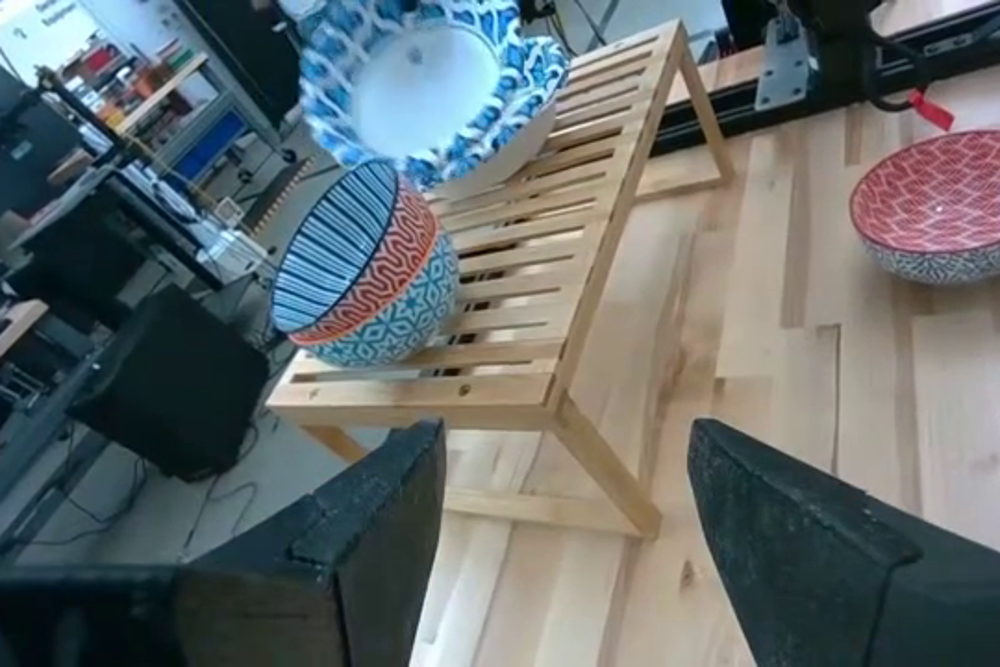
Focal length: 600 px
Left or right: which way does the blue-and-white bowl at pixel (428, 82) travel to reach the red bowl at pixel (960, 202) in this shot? right
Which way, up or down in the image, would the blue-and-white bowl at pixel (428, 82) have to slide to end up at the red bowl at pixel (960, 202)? down
